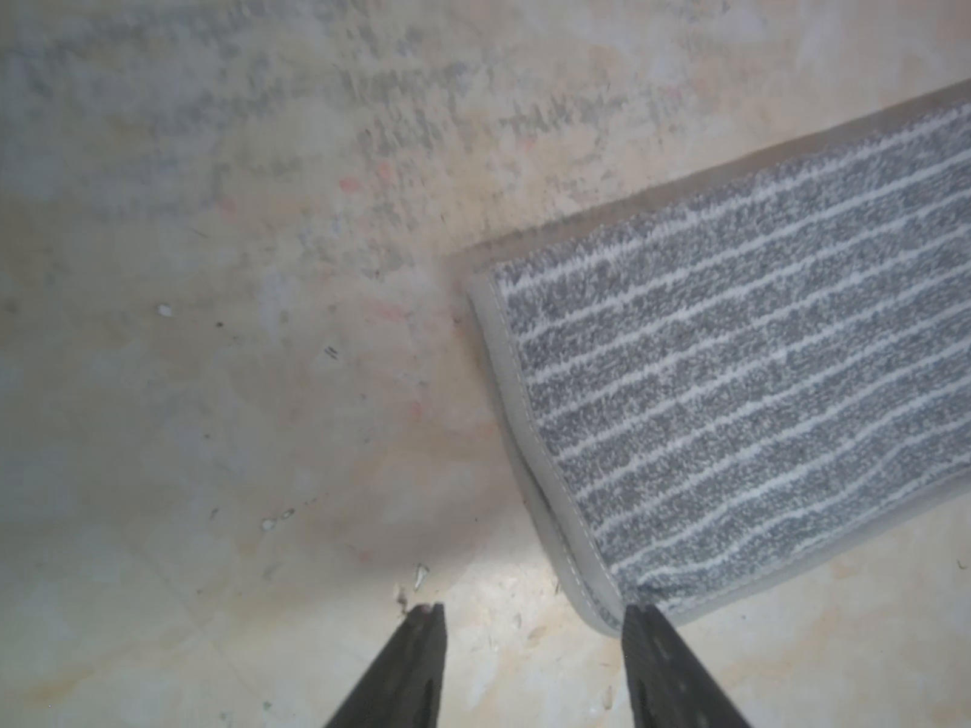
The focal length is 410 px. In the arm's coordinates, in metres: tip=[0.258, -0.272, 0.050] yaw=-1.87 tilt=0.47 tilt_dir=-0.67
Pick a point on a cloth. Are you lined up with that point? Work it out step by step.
Cloth: pixel (810, 390)
Where the gripper would land: (498, 543)
Gap right in the picture ≈ 0.106 m
Gap up in the picture ≈ 0.046 m
Picture right, in the arm's axes = (cos(yaw), sin(yaw)) = (cos(-1.87), sin(-1.87)) = (-0.295, -0.956)
Picture up, in the arm's axes = (-sin(yaw), cos(yaw)) = (0.956, -0.295)
Move = gap right · picture right + gap up · picture up = 0.106 · (-0.295, -0.956) + 0.046 · (0.956, -0.295) = (0.013, -0.115) m
Target = tip + move = (0.258, -0.272) + (0.013, -0.115) = (0.271, -0.387) m
Length of the move = √(0.013² + (-0.115)²) = 0.116 m
Lined up (within 0.02 m)? 0.116 ≥ 0.02, so no
